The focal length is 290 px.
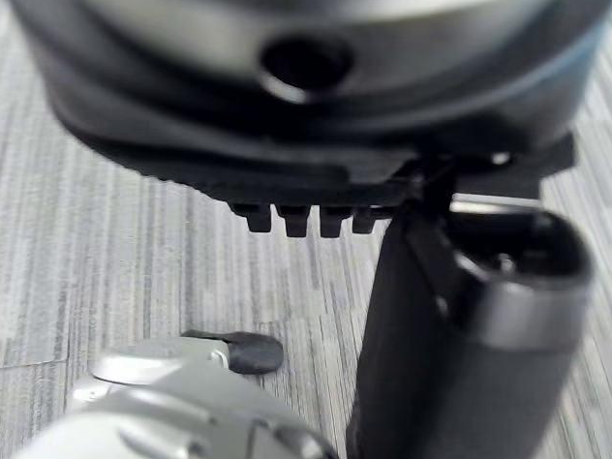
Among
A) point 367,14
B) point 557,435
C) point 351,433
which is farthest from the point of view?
point 557,435

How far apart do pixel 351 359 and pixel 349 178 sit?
1.879 feet

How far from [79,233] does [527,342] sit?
680mm

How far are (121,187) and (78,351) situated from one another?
1.000ft

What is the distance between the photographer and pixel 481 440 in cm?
5.0

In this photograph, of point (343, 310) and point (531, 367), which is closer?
point (531, 367)

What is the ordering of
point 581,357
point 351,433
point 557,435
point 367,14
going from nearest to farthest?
point 367,14
point 351,433
point 557,435
point 581,357

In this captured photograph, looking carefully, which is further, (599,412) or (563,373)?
(599,412)

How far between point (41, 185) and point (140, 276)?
9.97 inches

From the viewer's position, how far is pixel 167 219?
22.68 inches

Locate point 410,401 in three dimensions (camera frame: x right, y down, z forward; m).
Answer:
(0.020, 0.033, 0.053)

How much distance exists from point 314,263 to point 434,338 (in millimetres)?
547

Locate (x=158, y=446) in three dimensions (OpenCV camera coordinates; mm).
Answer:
(-92, 136, 177)

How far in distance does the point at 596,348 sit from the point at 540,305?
91.3 centimetres

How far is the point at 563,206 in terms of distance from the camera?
71.4 centimetres

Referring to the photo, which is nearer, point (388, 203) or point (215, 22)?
point (215, 22)

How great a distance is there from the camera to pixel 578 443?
1.662 ft

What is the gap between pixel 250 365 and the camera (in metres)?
0.522

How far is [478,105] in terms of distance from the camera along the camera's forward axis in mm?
46

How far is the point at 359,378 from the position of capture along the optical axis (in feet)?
0.243

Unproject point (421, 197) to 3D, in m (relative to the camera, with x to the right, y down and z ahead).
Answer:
(0.025, -0.007, 0.061)

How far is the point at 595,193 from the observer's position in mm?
736

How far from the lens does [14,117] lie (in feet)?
1.922
